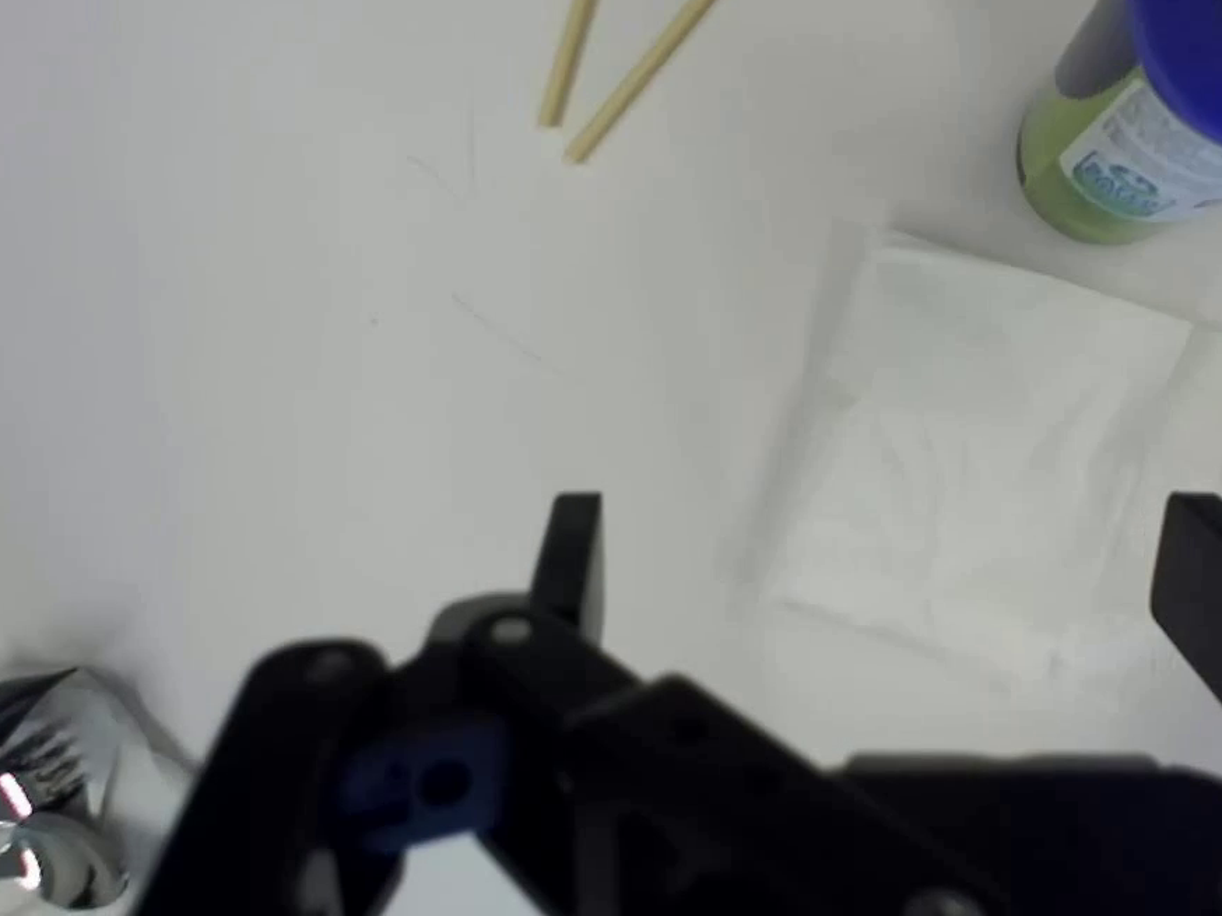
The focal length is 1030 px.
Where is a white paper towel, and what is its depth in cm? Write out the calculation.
Position in the image: (1019, 403)
Edges: (942, 650), (1057, 282)
Size in pixels = √((1057 − 942)² + (650 − 282)²) = 386 px
Actual size ≈ 11.3 cm
Depth = focal length × actual size / size in pixels = 1030 × 11.3 / 386 = 30.2 cm
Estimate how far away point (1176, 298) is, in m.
0.29
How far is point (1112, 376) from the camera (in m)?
0.29
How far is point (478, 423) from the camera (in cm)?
32.8
